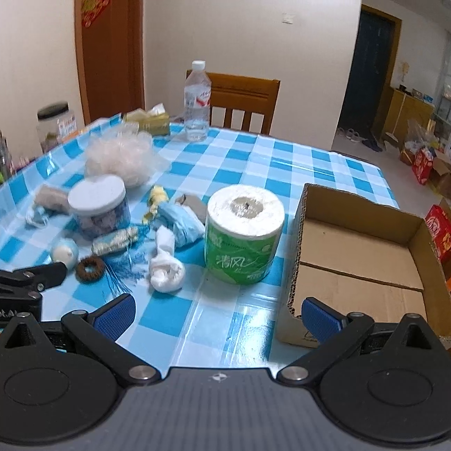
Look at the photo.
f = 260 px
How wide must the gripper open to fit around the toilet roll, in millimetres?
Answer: 89
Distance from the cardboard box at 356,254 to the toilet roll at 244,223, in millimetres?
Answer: 218
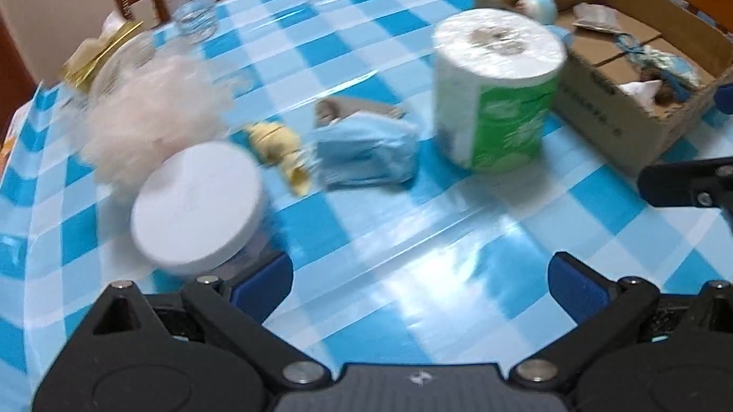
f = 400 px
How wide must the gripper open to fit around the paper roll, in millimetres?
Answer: 87
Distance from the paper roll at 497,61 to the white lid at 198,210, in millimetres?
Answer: 216
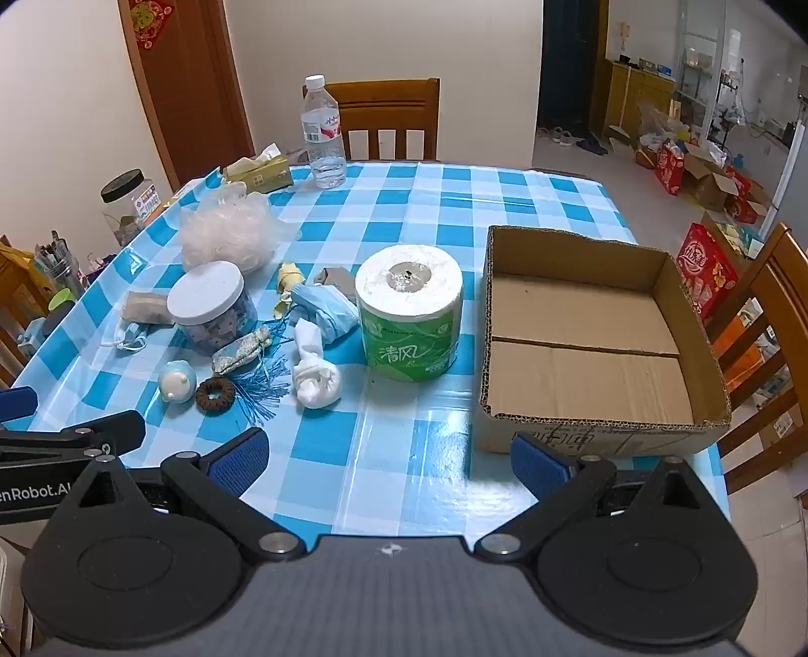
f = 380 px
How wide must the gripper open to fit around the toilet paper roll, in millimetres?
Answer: 89
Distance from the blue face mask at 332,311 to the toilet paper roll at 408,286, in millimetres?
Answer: 113
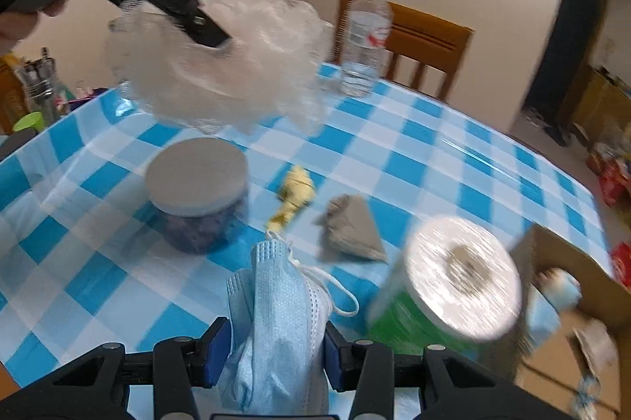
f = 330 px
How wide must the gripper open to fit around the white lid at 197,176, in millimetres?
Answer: 92
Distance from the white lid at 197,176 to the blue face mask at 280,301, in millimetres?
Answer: 180
